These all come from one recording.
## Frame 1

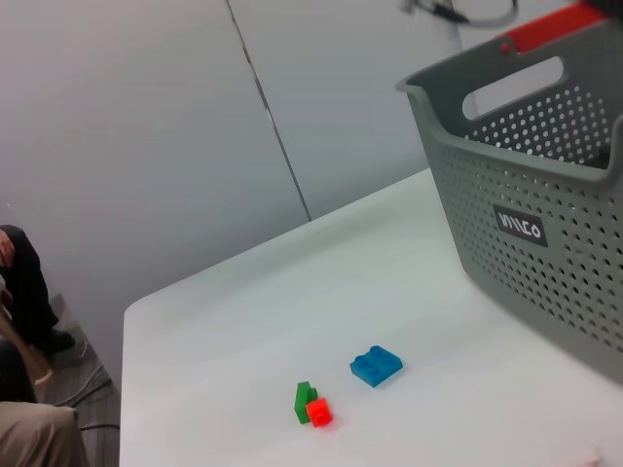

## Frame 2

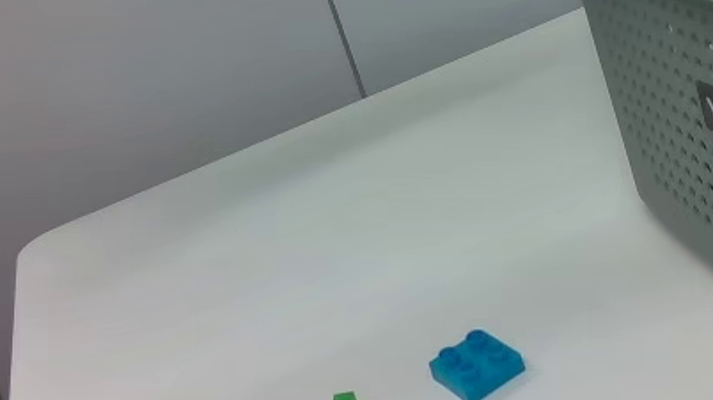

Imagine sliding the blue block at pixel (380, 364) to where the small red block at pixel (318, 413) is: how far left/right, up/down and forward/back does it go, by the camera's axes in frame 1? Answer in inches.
2.0 left, then 1.2 down, then 1.3 back
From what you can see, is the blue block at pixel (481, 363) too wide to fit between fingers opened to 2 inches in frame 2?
No.
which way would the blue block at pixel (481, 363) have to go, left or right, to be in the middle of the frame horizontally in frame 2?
left
